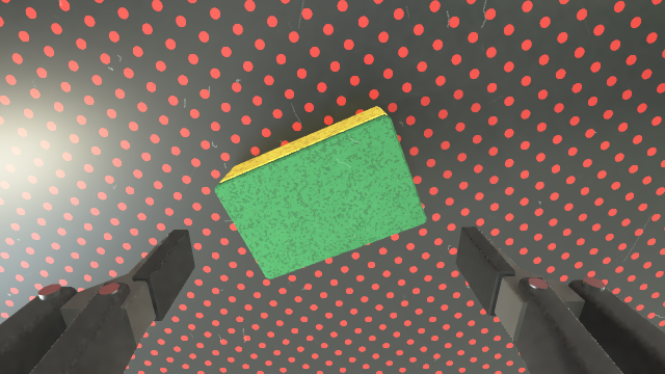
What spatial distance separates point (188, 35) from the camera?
0.184 meters

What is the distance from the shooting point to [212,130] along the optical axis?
204 mm

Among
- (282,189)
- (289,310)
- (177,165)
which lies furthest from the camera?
(289,310)

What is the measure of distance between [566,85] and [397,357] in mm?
232

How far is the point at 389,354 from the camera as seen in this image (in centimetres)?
27.1

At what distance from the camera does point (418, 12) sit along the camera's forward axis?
0.180m

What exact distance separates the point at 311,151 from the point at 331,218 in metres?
0.040

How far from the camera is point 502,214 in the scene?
225 millimetres

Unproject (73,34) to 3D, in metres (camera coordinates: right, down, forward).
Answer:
(-0.145, -0.085, 0.184)

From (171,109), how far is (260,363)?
21.1 centimetres

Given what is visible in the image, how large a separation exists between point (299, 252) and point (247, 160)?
68mm

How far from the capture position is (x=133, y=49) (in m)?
0.187

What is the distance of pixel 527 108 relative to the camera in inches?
7.84

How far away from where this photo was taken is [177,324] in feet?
0.851

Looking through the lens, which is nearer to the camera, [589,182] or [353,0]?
[353,0]

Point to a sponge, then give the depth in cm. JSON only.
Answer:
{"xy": [323, 194], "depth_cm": 17.8}

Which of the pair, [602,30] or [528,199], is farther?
[528,199]

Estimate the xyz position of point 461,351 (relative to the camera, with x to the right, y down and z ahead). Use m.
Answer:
(0.106, 0.135, 0.270)
